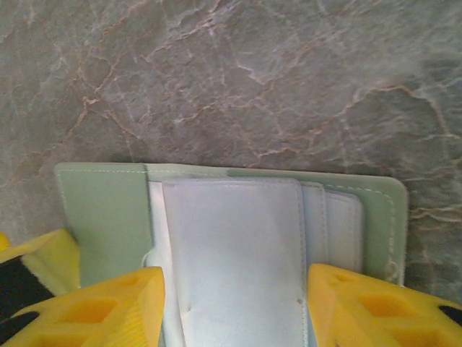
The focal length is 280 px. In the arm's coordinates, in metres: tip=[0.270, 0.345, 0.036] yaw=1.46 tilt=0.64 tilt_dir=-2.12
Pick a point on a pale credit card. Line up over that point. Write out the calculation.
Pale credit card: at (231, 246)
Where the gripper would land: (250, 264)
Offset right in the picture ≈ -0.008 m
Offset up in the picture ≈ 0.006 m
Picture right, in the arm's axes = (cos(yaw), sin(yaw)) = (cos(1.46), sin(1.46)) = (0.111, 0.994)
Picture up, in the arm's axes = (-sin(yaw), cos(yaw)) = (-0.994, 0.111)
Move = offset right × picture right + offset up × picture up = -0.008 × (0.111, 0.994) + 0.006 × (-0.994, 0.111) = (-0.007, -0.007) m
Target = tip + move = (0.270, 0.345) + (-0.007, -0.007) = (0.263, 0.338) m
Length of the move = √((-0.007)² + (-0.007)²) = 0.010 m
Lined up to begin with (within 0.02 m)? 0.010 < 0.02, so yes
